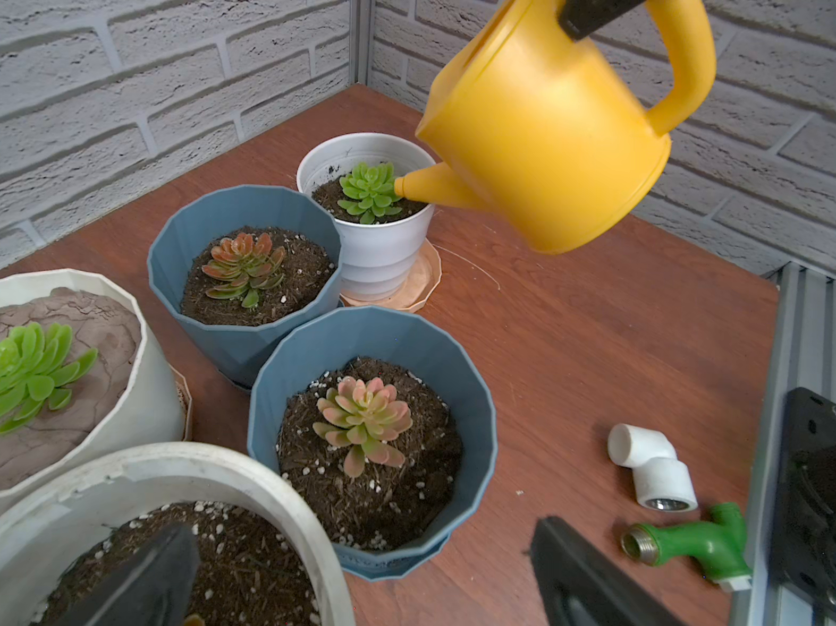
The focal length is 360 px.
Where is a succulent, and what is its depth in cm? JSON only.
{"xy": [362, 410], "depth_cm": 22.8}
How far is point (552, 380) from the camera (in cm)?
35.9
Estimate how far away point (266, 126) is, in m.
0.61
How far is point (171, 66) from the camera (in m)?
0.46
